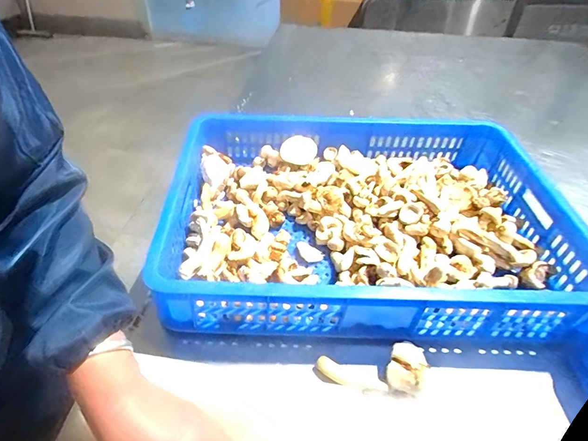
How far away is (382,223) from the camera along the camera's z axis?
637mm

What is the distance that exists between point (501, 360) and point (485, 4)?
2309mm

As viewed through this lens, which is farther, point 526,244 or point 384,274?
point 526,244

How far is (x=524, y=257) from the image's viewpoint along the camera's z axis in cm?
59.5

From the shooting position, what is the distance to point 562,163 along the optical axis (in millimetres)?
906

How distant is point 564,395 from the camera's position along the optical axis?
1.613 ft

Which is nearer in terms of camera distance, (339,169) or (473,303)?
(473,303)

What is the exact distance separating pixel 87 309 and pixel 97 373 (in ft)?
0.175

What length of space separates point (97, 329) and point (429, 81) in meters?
1.178

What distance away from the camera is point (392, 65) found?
4.627 ft

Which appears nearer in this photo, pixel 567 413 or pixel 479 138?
pixel 567 413

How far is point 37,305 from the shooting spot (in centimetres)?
28.2

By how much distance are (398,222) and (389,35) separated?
1.196 metres

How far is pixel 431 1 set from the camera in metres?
2.036

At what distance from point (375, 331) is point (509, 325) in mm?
177

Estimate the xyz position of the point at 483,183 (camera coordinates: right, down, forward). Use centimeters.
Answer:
(35.0, -6.9, 72.0)

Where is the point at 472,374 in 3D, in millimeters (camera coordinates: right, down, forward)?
(228, 198, 497)

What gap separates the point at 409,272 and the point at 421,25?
78.75 inches

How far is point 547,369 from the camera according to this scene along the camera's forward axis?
19.89 inches

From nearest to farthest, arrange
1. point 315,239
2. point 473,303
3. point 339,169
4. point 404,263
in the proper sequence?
point 473,303
point 404,263
point 315,239
point 339,169

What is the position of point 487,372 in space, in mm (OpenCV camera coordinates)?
(249, 196, 501)

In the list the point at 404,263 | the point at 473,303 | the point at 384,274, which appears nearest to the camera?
the point at 473,303

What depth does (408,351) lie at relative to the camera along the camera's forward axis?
459 mm
